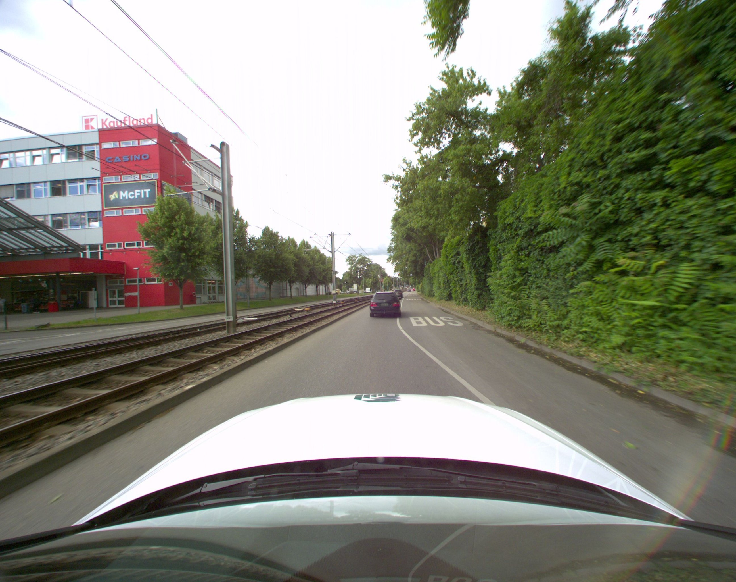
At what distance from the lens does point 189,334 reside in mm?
10325

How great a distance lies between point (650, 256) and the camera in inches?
168

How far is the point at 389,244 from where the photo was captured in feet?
212

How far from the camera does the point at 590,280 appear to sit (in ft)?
18.3

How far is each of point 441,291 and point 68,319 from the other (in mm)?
32233

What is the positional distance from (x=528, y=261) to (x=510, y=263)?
2.63ft

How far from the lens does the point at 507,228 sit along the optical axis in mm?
9255

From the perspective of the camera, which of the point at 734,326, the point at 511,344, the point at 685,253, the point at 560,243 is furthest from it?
the point at 511,344

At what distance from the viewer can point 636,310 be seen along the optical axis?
14.5 ft

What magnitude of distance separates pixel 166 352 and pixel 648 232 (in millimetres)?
10801

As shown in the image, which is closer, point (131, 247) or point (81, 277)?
point (81, 277)

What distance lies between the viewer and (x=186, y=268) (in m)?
27.1

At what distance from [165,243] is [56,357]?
21922 millimetres

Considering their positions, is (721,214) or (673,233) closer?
(721,214)

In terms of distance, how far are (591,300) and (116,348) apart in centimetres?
1172

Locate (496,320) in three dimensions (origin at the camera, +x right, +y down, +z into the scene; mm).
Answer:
(4831, 1189, 10815)

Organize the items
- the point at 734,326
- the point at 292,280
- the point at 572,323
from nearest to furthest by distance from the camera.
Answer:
the point at 734,326 → the point at 572,323 → the point at 292,280

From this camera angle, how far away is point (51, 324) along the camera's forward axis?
18.6 meters

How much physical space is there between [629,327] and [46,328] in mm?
29174

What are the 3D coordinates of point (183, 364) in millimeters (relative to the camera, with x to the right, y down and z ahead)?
(-4278, 1665, 6217)

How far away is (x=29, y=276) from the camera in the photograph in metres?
31.8

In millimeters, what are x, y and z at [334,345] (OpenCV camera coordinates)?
(-1076, 1538, 7707)

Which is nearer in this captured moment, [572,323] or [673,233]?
[673,233]
